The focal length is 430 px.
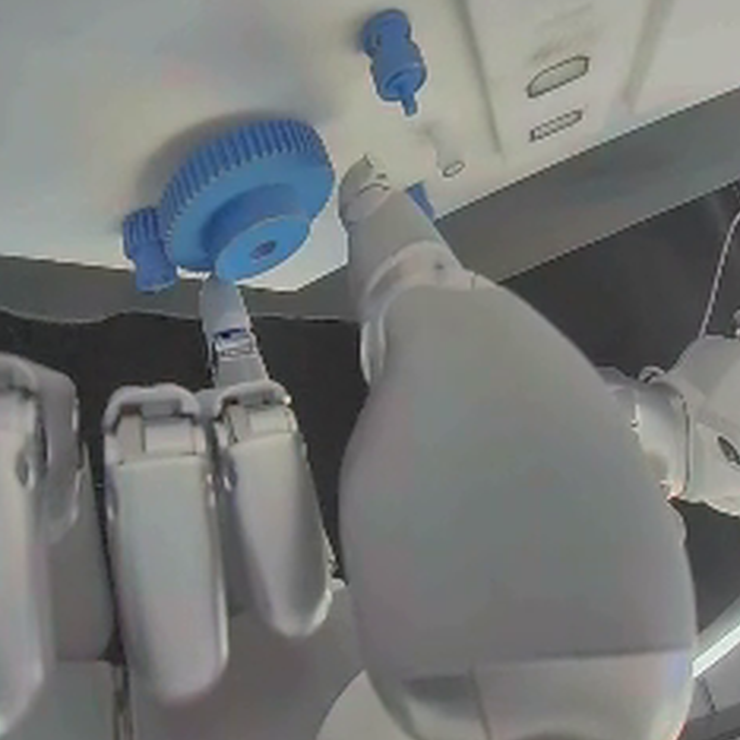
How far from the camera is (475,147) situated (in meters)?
0.183

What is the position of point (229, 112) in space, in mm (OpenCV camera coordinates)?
(-40, -60, 110)

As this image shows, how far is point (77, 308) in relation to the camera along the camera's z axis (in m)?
0.201

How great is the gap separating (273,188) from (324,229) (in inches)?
3.94

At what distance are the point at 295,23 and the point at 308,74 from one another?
0.019 meters

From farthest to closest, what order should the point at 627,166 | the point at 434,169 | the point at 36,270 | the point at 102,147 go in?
the point at 627,166, the point at 434,169, the point at 36,270, the point at 102,147

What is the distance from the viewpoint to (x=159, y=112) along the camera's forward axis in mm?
98

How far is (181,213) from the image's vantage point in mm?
117

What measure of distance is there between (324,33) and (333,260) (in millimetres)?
186

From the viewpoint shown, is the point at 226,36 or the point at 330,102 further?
the point at 330,102

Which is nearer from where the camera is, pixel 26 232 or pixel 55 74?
pixel 55 74

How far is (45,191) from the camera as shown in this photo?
0.105 m

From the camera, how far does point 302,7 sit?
85mm

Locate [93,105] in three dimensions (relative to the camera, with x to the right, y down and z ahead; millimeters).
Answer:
(-69, -53, 85)

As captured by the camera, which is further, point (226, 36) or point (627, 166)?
point (627, 166)

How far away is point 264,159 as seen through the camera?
0.115 m

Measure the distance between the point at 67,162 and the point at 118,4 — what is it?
52 mm

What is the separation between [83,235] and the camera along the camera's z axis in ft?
0.450

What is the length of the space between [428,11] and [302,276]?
202mm

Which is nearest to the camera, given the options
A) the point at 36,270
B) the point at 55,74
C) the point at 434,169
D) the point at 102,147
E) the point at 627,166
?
the point at 55,74

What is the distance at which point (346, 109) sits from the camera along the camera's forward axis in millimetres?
129

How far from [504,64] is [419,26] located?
0.032 meters

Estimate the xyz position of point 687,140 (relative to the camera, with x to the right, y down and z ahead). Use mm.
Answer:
(236, -131, 247)
